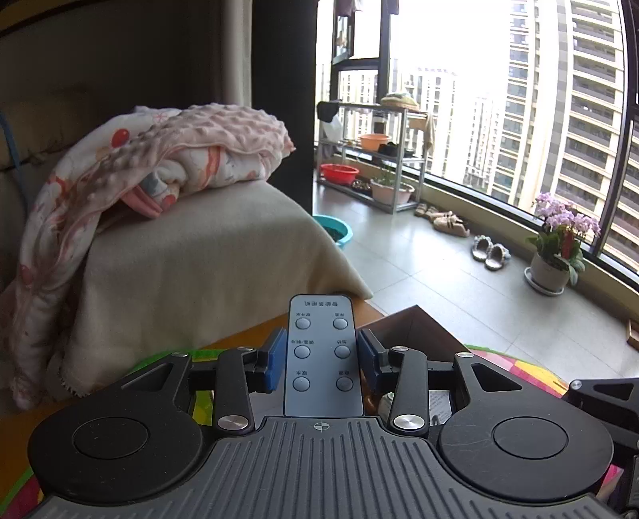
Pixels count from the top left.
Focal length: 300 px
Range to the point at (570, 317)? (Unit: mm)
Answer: 1129 millimeters
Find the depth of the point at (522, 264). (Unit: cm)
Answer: 154.3 centimeters
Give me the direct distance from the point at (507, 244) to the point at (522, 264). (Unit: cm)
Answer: 19.2 centimeters
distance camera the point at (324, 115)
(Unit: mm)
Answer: 2312 millimeters
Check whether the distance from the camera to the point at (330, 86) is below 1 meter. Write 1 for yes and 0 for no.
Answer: 0
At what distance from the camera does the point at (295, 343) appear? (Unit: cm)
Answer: 13.8 centimeters
